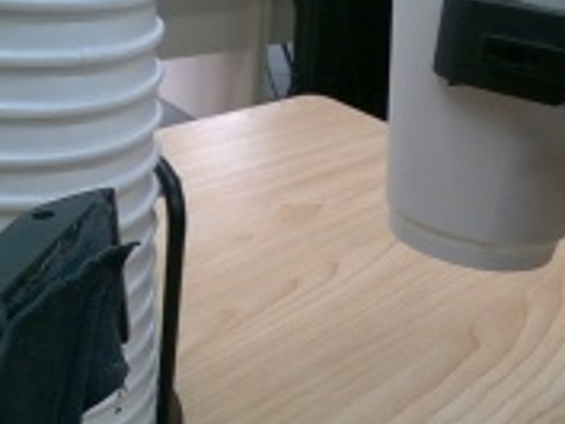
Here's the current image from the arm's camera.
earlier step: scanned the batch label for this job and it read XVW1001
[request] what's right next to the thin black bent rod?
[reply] the stack of white cups
[request] Please compute the straight-line distance between the cup at 499,167 and the spot at pixel 515,361. Report lengths in inches. Roughly is fine. Answer in JSON.
[reply] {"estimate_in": 8}
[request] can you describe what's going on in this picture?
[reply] a tall stack of nested white cups is on the left, and a single pale cup is at the upper right, with dark gripper parts beside both. behind them is a light wood-grain tabletop with a rounded corner.
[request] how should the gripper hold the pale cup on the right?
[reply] squeeze it gently around the sides so the wall doesn't get crushed.
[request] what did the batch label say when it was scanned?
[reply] the batch label read XVW1001.
[request] In this photo, does the cup at 499,167 lie less than 20 inches from the point the shot was taken from? Answer in JSON.
[reply] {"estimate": true}
